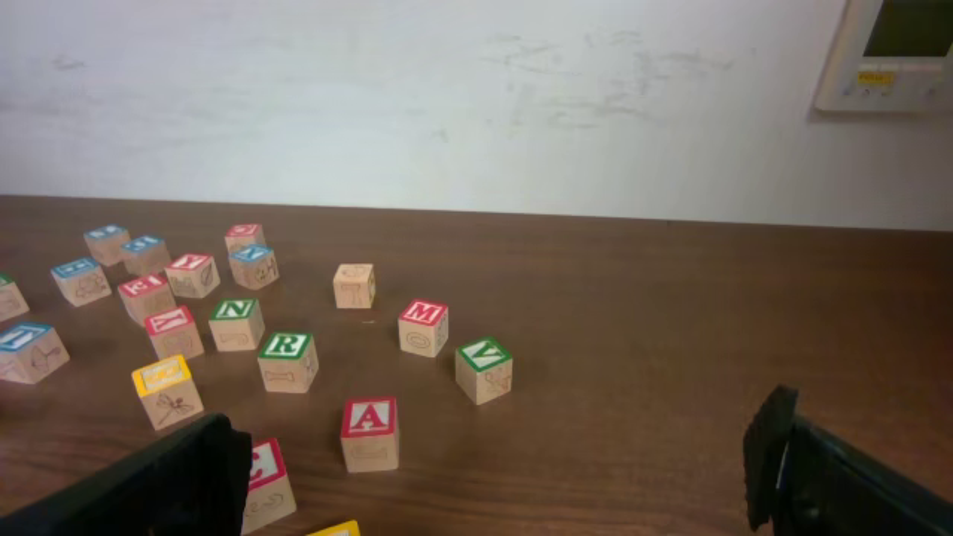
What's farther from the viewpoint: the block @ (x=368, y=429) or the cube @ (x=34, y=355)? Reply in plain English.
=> Between the cube @ (x=34, y=355) and the block @ (x=368, y=429), the one that lies farther from the camera is the cube.
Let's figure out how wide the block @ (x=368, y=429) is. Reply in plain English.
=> The span of the block @ (x=368, y=429) from edge to edge is 32 millimeters.
